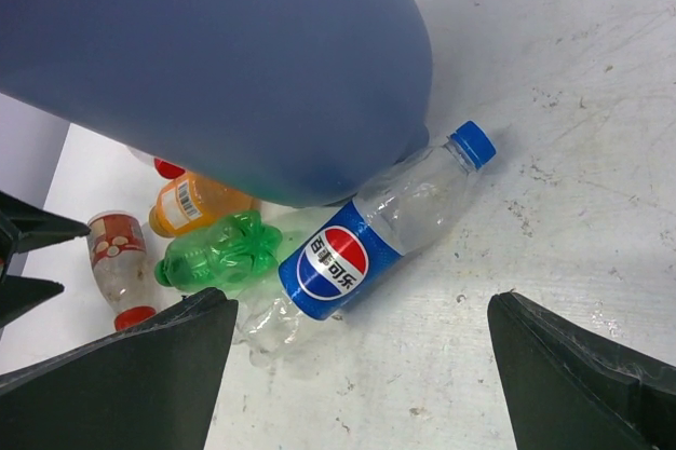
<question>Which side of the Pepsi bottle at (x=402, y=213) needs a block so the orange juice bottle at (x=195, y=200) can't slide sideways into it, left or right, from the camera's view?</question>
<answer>Left.</answer>
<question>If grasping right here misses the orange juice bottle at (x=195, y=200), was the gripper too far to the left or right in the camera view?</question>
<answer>Right.</answer>
